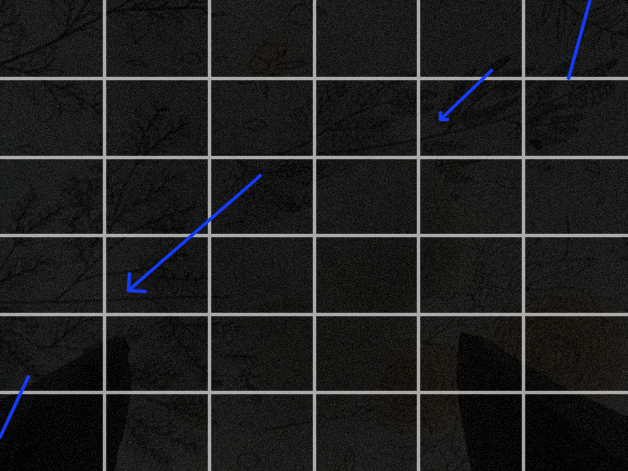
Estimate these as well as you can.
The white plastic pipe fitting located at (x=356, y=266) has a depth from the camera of 15.3 centimetres.
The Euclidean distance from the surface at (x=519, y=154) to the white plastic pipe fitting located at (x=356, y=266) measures 5.9 centimetres.
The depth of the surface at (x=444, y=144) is 17.4 centimetres.
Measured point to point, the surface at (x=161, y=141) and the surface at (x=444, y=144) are 7.7 centimetres apart.
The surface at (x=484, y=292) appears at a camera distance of 18.1 centimetres.
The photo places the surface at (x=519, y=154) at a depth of 17.5 centimetres.
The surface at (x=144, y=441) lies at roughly 18.3 centimetres from the camera.
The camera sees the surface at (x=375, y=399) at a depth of 18.4 centimetres.
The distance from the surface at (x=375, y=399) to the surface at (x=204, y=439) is 5.3 centimetres.
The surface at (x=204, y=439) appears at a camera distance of 18.3 centimetres.
